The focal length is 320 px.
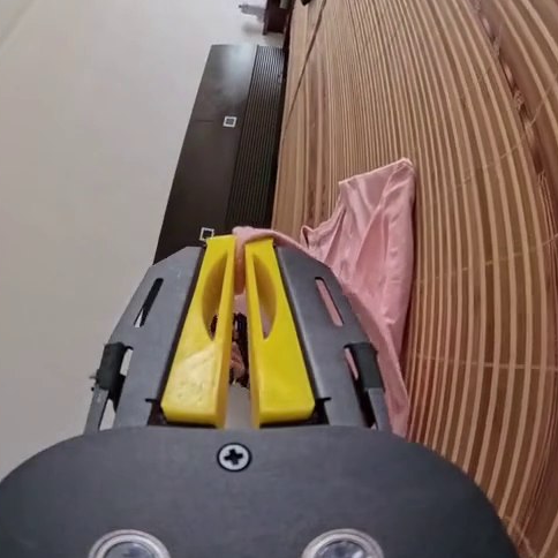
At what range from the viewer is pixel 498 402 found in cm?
16.3

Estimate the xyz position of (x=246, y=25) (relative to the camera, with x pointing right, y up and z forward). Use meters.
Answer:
(-0.212, 1.884, 1.946)

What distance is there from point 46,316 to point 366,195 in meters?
1.962

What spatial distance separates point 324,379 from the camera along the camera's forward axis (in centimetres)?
7.0

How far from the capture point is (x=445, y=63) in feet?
0.696

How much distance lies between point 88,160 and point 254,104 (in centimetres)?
115.9

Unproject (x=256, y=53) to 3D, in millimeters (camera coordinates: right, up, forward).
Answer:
(-127, 1520, 1857)

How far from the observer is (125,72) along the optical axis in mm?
1860

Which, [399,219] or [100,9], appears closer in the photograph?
[399,219]

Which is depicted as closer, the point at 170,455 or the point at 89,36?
the point at 170,455

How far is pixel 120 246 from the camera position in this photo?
1.775 metres

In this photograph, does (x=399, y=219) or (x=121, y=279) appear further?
(x=121, y=279)

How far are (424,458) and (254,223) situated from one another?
175.6 centimetres

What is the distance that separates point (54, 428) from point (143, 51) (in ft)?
8.741

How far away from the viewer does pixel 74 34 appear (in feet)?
5.984

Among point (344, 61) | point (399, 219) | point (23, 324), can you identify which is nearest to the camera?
point (399, 219)

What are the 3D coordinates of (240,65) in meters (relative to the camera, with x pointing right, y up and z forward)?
(-0.240, 1.427, 1.860)

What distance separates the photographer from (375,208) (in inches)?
14.25

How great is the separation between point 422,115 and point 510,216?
149mm

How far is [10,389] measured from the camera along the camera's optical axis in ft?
5.035

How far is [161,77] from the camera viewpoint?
1.887m

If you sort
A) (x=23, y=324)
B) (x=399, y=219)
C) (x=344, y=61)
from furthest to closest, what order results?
(x=23, y=324)
(x=344, y=61)
(x=399, y=219)

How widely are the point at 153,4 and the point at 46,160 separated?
5.399 ft
